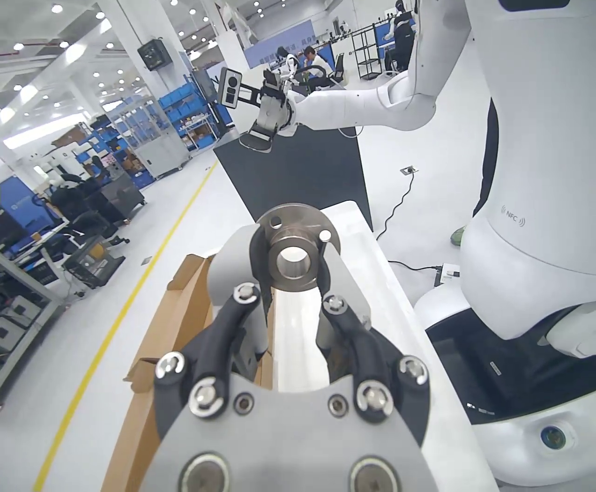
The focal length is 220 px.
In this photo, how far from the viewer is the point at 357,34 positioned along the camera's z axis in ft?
16.098

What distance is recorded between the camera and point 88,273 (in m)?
2.419

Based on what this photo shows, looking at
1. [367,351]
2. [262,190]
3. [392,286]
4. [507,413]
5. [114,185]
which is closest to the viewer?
[367,351]

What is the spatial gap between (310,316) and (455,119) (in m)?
3.090

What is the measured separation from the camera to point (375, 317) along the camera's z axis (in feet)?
1.409

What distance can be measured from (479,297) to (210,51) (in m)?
7.788

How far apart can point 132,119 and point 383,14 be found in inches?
249.78

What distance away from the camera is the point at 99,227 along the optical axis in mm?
2941

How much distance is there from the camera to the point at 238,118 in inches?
44.34

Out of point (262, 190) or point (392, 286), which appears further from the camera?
point (262, 190)

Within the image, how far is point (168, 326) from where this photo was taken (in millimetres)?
652

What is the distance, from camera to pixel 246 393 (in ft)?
0.203

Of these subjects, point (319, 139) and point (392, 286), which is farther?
point (319, 139)

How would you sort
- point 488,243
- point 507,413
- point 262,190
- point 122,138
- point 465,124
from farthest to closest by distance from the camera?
point 122,138, point 465,124, point 262,190, point 507,413, point 488,243

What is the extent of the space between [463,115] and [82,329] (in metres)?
4.615

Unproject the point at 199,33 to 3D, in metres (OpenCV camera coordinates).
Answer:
(-2.337, -5.495, 5.311)

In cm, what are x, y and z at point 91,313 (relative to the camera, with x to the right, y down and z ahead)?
(-201.2, 65.2, 215.0)

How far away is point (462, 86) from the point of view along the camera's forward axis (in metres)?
3.027

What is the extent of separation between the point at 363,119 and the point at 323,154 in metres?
0.678

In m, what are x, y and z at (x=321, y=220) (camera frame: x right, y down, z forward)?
(0.019, -0.017, 0.135)

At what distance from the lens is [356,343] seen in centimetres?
7.5

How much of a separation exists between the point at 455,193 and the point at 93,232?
410.5 cm

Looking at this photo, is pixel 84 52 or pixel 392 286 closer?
pixel 392 286
